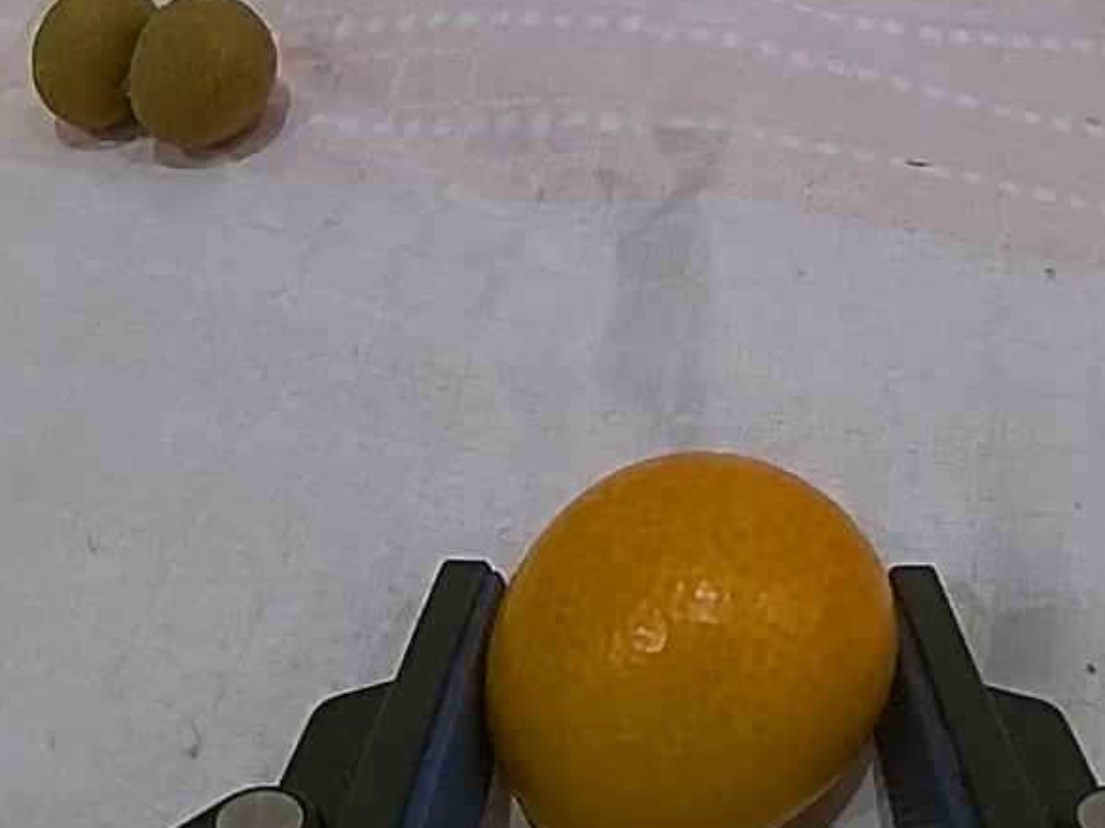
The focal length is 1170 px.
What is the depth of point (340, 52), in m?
0.189
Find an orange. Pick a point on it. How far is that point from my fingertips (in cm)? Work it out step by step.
Where the fingertips would meet: at (692, 624), depth ~ 12.9 cm
Orange: at (687, 671), depth ~ 9.3 cm
Ahead = object depth - fingertip depth = 9.3 - 12.9 = -3.6 cm
Right of the fingertips ~ -0.1 cm
Down from the fingertips ~ -0.6 cm
Straight-line distance = sqrt(ahead**2 + right**2 + down**2) = sqrt((-3.6)**2 + (-0.1)**2 + (-0.6)**2) = 3.7 cm
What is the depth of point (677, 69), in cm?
18.6
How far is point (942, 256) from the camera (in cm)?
16.0
